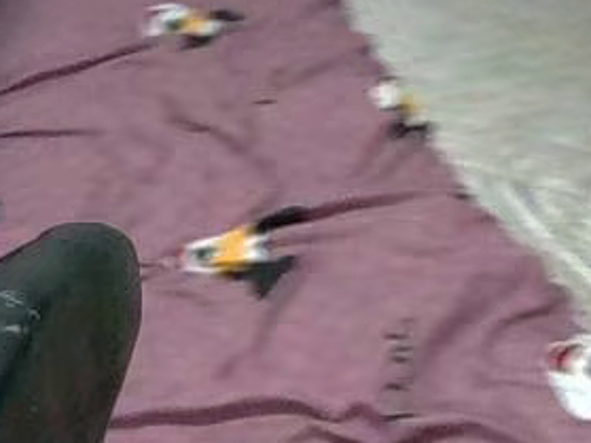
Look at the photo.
Q1. How far away does the blanket at [303, 414] sit from the point where this was shot? Tell me briefly.
A1. Roughly 0.567 meters.

Q2. Could you estimate how far the point at [479, 427] is from the camera? Tell me briefly.
A2. Estimated at 0.547 meters.

Q3. Under 2 meters from the camera, the point at [280, 102]? (Y/N)
A3. Y

Q4. whether the point at [204, 227] is farther from the viewer than the point at [414, 367]
(Y/N)
A4. Y

Q5. Find the distance between the point at [66, 162] and the camera. Tell me briefly.
A5. I'd estimate 0.846 meters.

Q6. What is the Euclidean distance between the blanket at [303, 414] and the point at [479, 427]? Tell me briefly.
A6. Looks like 0.115 meters.

Q7. What's the distance from my viewpoint to the point at [159, 251]? Tell me briefly.
A7. The point at [159, 251] sits about 0.725 meters away.

Q8. Range to the point at [204, 219]? Tell me briefly.
A8. Its depth is about 0.760 meters.

